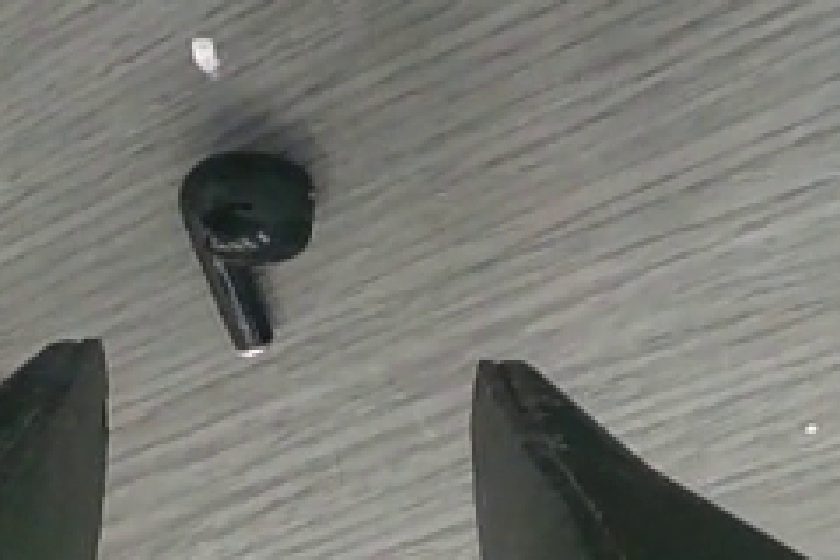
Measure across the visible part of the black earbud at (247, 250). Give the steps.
Actual size ~ 1.5 cm
Endpoints: (205, 267), (309, 226)
Size in pixels = sqrt((309 - 205)**2 + (267 - 226)**2) = 112 px
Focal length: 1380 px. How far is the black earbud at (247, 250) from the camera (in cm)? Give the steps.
Distance = focal length * actual size / size in pixels = 1380 * 1.5 / 112 = 18.5 cm
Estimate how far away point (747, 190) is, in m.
0.173
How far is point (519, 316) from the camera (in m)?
0.187
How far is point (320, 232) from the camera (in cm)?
18.8
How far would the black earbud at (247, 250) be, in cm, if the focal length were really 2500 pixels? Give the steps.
Distance = focal length * actual size / size in pixels = 2500 * 1.5 / 112 = 33.5 cm
